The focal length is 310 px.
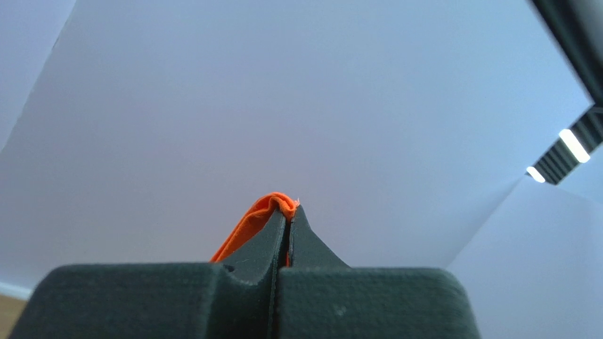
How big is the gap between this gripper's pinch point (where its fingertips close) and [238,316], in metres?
0.103

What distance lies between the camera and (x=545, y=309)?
0.838 m

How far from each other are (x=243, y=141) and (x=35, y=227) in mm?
478

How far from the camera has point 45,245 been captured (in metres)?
0.665

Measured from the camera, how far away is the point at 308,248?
0.090 metres

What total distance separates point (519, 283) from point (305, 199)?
2.277ft

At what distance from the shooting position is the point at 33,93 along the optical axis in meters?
0.562

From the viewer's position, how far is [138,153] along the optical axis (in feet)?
2.138

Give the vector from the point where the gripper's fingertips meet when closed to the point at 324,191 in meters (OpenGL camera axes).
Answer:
(0.062, -0.029, -0.659)

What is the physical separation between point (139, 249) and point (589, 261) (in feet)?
3.834

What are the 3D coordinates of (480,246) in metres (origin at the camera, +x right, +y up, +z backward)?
(0.588, -0.242, -1.010)

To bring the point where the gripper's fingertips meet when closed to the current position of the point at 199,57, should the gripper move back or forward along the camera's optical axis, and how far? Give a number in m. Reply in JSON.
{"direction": "forward", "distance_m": 0.467}

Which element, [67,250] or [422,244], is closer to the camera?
[67,250]

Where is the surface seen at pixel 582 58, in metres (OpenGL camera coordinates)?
(0.847, 0.351, -0.920)

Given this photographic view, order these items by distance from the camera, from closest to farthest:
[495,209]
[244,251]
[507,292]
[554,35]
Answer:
[244,251] < [554,35] < [507,292] < [495,209]

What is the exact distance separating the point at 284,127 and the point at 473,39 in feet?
1.737

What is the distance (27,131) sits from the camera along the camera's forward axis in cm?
58.2

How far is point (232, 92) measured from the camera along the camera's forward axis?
65.7cm

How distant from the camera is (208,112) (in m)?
0.659

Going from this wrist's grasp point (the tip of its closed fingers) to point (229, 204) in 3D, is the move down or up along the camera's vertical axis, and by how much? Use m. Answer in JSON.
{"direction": "down", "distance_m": 0.056}

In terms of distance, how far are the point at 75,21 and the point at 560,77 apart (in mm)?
1213

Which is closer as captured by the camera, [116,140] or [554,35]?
[116,140]

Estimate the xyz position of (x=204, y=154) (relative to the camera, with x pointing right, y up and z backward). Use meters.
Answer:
(-0.222, 0.043, -0.690)

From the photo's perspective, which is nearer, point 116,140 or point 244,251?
point 244,251

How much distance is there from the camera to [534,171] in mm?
1003

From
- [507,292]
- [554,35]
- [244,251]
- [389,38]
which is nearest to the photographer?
[244,251]

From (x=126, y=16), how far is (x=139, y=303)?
0.684m
